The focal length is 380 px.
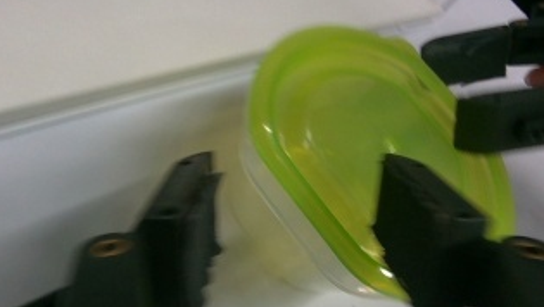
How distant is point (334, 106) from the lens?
12.5 centimetres

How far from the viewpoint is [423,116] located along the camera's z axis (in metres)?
0.15

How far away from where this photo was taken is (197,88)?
7.34 inches

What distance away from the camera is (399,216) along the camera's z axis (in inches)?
3.31

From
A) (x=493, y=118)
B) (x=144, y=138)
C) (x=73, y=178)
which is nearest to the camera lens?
(x=493, y=118)

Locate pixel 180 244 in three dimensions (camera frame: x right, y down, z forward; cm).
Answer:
(-1.8, 1.8, 7.4)

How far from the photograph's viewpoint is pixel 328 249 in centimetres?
8.7

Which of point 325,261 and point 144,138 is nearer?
point 325,261

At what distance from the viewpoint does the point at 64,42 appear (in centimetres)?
15.1

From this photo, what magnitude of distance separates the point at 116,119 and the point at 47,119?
0.085ft

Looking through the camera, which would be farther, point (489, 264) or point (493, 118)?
point (493, 118)

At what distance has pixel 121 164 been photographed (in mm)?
150

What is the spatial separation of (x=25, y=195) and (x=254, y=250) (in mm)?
88

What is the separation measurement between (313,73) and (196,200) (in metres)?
0.06

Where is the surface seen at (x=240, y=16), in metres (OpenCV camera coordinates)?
(-0.017, -0.074, 0.206)

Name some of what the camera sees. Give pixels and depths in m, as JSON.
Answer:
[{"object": "container", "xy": [346, 137], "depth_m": 0.122}]

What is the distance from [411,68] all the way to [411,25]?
0.18 metres

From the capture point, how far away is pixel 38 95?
0.443 feet
